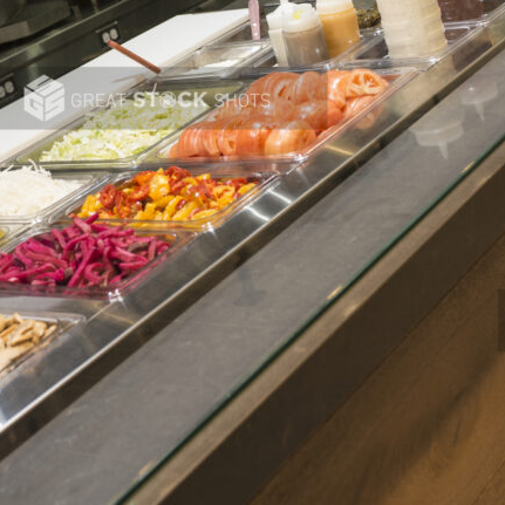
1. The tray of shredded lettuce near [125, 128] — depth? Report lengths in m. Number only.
1.947
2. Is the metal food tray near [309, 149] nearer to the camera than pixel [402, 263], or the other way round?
pixel [402, 263]
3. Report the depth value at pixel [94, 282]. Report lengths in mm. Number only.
1545
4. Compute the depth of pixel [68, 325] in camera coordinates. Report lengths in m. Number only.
1.485
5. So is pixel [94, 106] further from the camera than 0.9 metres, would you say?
Yes.
